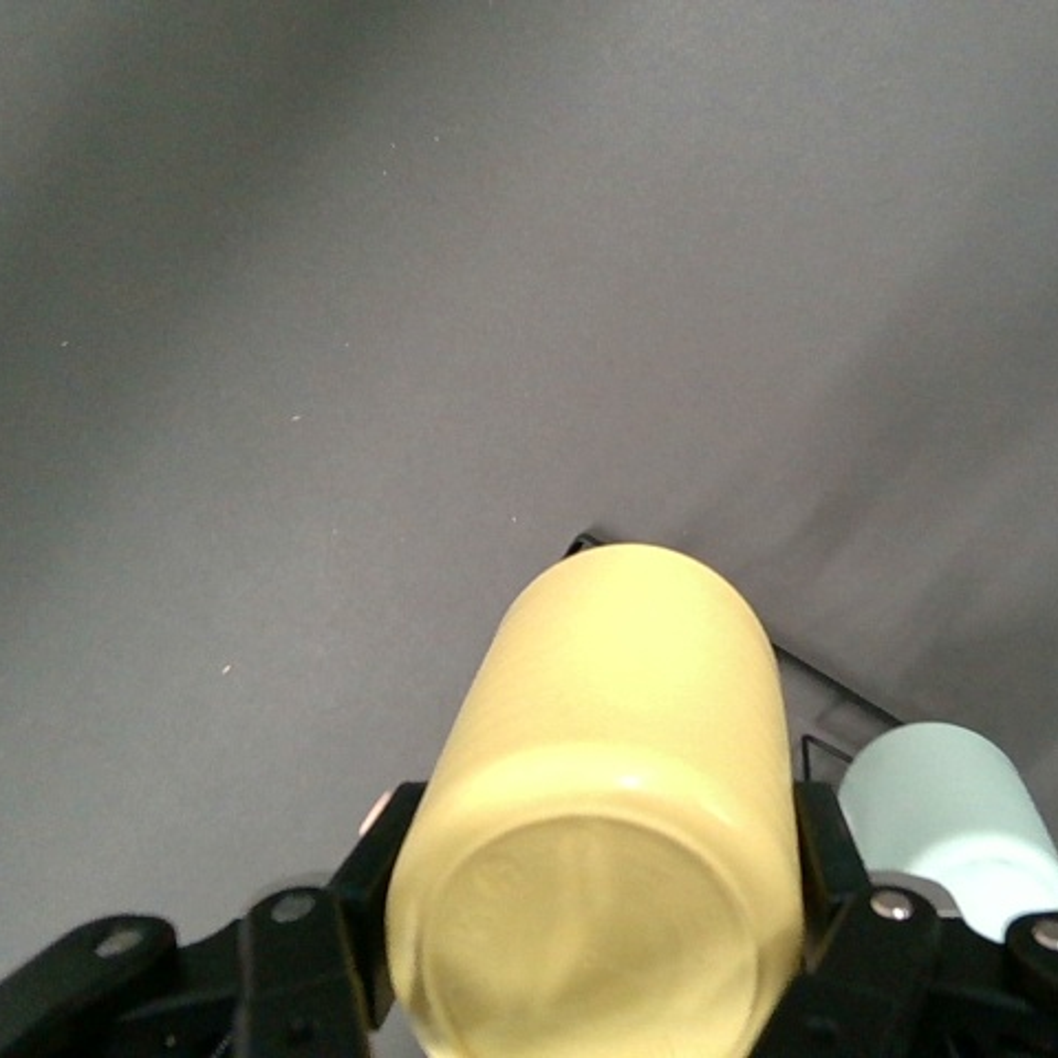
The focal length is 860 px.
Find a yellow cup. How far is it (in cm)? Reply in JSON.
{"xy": [596, 887], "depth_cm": 11.2}
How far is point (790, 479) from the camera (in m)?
0.395
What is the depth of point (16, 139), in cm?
37.2
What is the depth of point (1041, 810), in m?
0.422
